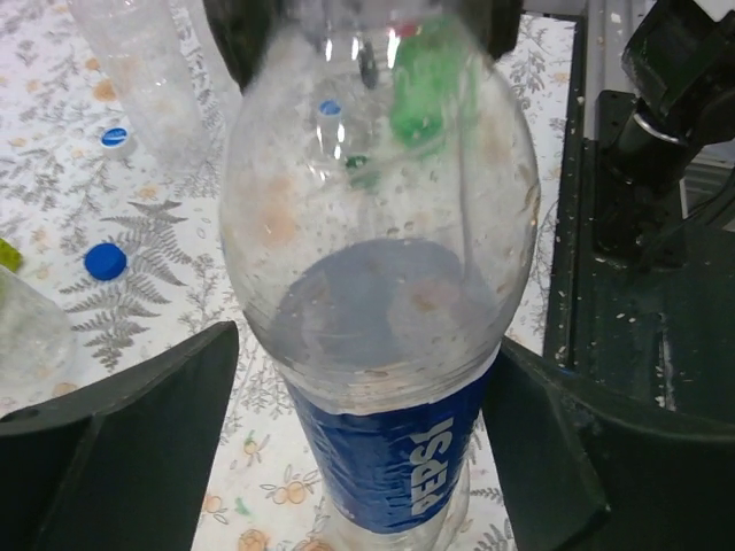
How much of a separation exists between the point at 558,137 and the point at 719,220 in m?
0.15

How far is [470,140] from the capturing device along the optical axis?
0.06 metres

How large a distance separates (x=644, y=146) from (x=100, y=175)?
18.77 inches

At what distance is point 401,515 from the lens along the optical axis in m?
0.14

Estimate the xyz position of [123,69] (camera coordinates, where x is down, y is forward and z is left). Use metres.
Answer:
(-0.154, 0.325, 0.172)

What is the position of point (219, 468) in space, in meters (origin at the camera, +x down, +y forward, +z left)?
(0.123, 0.291, 0.090)

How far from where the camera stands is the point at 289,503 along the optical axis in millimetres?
280

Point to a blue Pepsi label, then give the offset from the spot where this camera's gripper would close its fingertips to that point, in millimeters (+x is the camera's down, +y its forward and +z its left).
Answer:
(396,448), offset (20, -48, -10)

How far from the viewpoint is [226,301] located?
351 millimetres

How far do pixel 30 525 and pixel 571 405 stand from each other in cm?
8.8

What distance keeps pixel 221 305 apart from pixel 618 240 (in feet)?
1.07

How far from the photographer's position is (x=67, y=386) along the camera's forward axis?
12.58 inches

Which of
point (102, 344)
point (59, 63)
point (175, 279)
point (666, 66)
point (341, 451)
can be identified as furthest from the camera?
point (59, 63)

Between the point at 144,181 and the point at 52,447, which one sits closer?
the point at 52,447

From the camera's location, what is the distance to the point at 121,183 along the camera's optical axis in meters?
0.41

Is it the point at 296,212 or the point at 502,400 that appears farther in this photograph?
the point at 502,400

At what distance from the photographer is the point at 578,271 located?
361 mm

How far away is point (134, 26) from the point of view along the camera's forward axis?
303 millimetres
